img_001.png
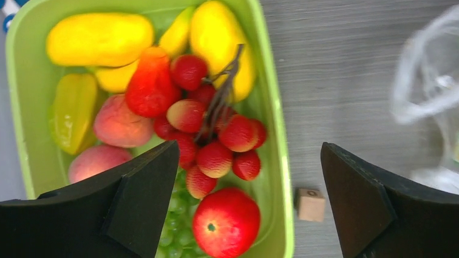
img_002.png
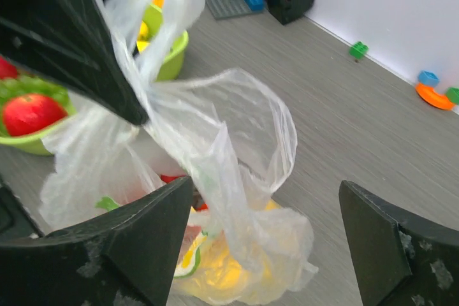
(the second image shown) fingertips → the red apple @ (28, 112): 429 mm.
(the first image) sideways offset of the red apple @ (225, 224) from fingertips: 26 mm to the left.
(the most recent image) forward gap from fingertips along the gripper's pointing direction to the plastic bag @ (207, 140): 32 mm.
